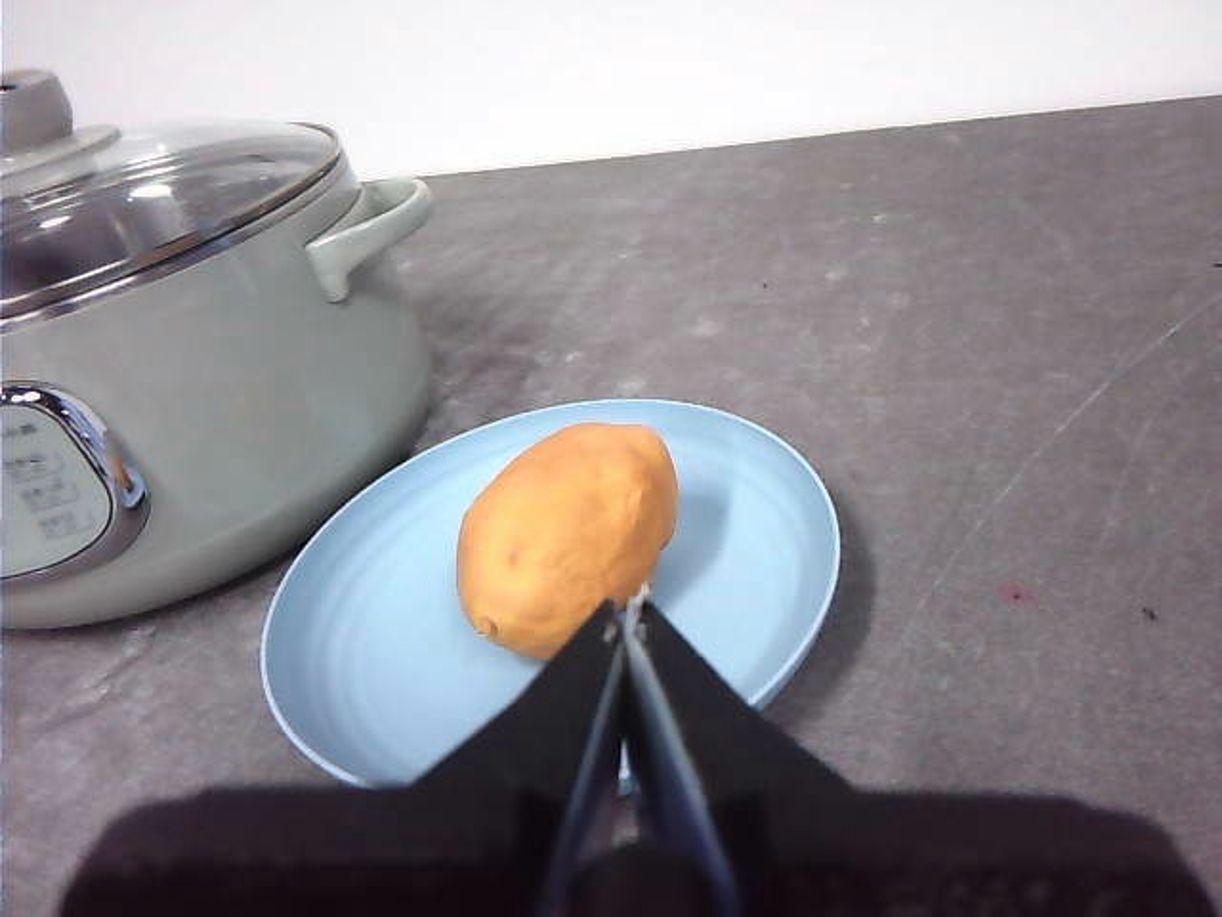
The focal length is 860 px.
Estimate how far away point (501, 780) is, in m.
0.079
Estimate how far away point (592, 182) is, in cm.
73.8
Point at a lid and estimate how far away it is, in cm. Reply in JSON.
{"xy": [62, 211], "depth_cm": 36.5}
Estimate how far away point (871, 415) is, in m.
0.375
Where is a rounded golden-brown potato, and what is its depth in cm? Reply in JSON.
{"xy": [566, 533], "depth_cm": 26.7}
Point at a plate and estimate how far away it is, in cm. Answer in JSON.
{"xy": [379, 677], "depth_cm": 29.5}
